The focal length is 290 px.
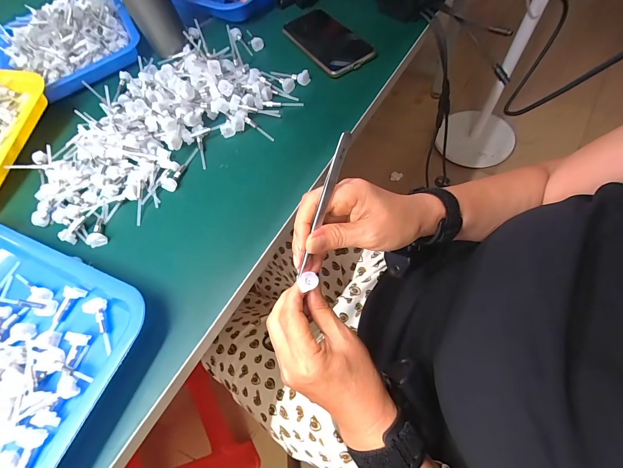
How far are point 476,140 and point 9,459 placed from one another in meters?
1.363

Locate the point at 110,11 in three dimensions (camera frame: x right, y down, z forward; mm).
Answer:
(-382, -422, 551)

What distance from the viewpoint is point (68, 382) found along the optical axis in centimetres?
25.9

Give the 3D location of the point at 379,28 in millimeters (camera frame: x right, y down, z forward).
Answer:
(117, -356, 504)

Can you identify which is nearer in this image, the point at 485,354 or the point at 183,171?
the point at 485,354

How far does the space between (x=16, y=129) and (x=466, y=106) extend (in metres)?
1.541

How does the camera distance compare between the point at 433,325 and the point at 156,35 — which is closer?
the point at 433,325

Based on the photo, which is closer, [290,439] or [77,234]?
[77,234]

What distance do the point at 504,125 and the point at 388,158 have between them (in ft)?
1.439

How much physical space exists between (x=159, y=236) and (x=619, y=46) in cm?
264.1

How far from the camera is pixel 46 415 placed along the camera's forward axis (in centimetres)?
25.1

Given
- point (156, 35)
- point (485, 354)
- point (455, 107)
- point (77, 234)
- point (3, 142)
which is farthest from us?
point (455, 107)

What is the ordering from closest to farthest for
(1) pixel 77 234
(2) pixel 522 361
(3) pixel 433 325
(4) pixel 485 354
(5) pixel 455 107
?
(2) pixel 522 361 → (4) pixel 485 354 → (3) pixel 433 325 → (1) pixel 77 234 → (5) pixel 455 107

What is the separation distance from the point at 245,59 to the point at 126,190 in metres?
0.280

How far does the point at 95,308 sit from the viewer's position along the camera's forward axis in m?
0.291

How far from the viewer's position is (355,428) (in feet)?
0.767

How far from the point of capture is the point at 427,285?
353 mm

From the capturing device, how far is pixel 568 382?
189 millimetres

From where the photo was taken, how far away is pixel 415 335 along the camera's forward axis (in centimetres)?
32.1

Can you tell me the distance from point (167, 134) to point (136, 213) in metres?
0.108

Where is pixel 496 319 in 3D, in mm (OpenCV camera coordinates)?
(155, 71, 243)

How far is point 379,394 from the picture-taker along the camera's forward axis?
23.6 centimetres

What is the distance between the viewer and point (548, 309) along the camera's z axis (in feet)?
0.709
